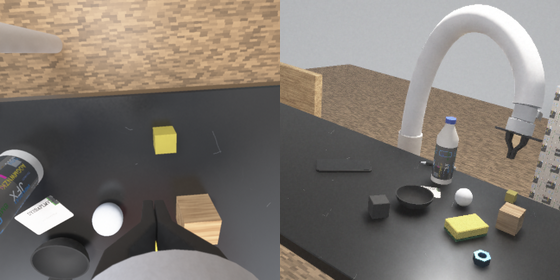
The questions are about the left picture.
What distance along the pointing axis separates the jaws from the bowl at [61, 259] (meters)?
0.180 m along the approach axis.
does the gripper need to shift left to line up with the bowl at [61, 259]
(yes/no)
yes
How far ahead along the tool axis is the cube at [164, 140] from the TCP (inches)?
Roughly 3.5 in ahead of the tips.
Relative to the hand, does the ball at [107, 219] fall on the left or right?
Looks like left.
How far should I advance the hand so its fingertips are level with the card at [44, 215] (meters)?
About 0.154 m along the axis.
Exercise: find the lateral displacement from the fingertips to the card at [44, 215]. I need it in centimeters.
Roughly 16.9 cm left for the card at [44, 215].
